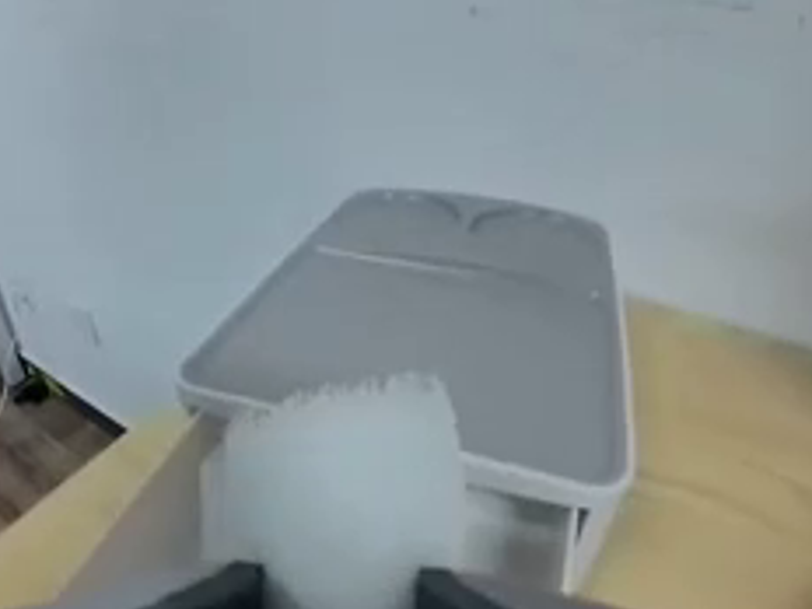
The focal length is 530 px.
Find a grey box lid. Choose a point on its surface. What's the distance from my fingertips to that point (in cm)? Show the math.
Where the fingertips would meet: at (308, 560), depth ≈ 10.7 cm
Grey box lid: at (491, 295), depth ≈ 31.3 cm
Forward = object depth - fingertip depth = 31.3 - 10.7 = 20.6 cm
Right of the fingertips ≈ 9.8 cm
Down from the fingertips ≈ -6.3 cm
Distance = sqrt(forward^2 + right^2 + down^2) = sqrt(20.6^2 + 9.8^2 + (-6.3)^2) = 23.7 cm
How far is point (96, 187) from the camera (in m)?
0.875
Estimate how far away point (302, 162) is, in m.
0.622
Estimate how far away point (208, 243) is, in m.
0.777
